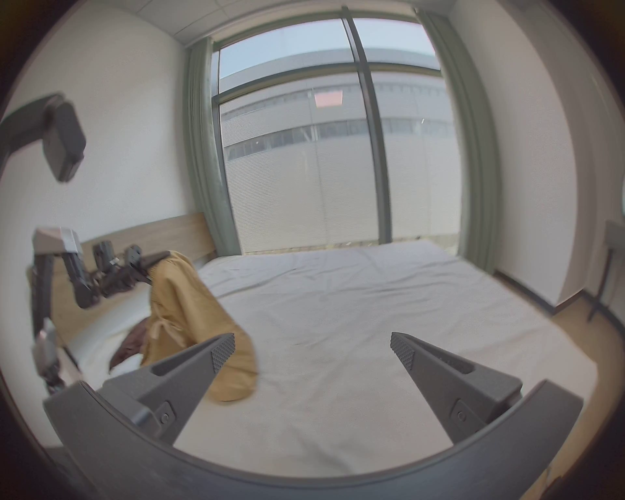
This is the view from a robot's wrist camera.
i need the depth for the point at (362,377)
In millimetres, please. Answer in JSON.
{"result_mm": 338}
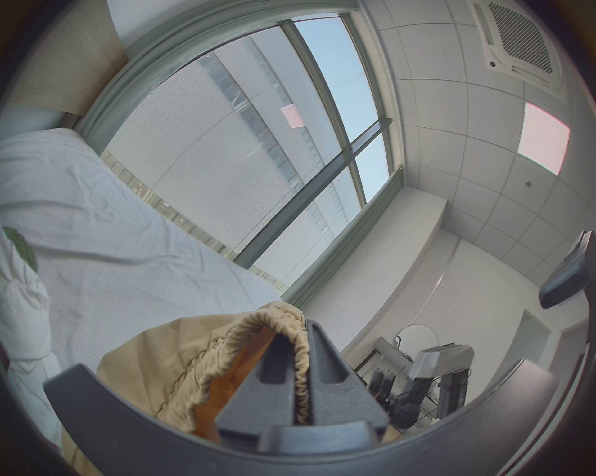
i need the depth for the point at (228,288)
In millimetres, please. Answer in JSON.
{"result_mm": 818}
